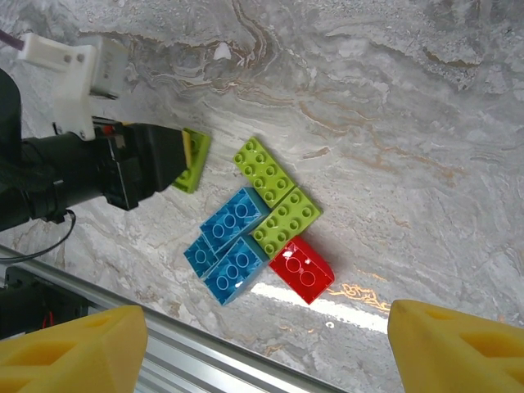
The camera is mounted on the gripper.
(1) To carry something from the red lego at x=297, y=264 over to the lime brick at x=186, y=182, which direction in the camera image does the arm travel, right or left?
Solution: Left.
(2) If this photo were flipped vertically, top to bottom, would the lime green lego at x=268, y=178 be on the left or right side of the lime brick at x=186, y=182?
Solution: Right.
